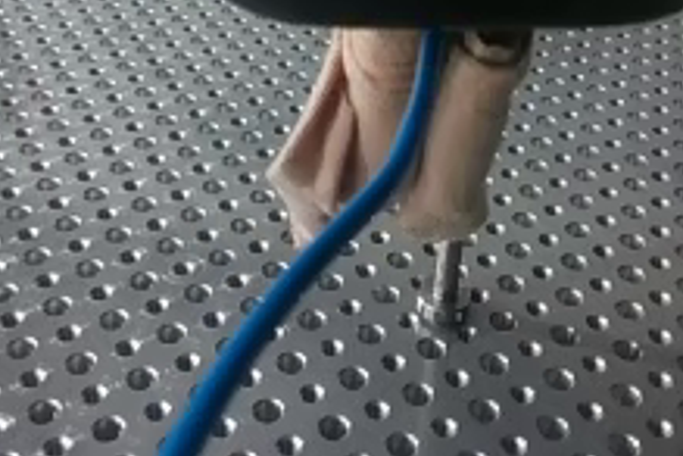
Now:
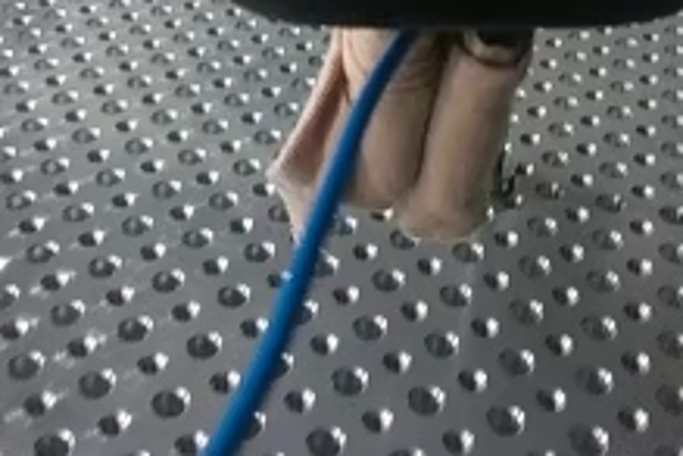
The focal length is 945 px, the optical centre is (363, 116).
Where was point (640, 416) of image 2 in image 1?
out of view
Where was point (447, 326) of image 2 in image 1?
out of view
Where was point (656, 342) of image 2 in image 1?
out of view
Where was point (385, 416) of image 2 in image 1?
out of view
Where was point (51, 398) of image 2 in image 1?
out of view
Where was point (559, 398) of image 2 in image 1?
out of view
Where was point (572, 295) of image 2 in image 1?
[521, 436]
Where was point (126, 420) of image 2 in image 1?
out of view
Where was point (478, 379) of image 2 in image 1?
out of view
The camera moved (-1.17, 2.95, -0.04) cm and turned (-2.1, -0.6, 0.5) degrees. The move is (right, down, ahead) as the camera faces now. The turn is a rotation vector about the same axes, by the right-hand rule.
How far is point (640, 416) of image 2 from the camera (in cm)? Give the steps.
In image 1: out of view, so can't triangulate
Estimated depth ≈ 23.9 cm
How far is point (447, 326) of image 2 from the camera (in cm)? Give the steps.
In image 1: out of view, so can't triangulate
Estimated depth ≈ 26.3 cm
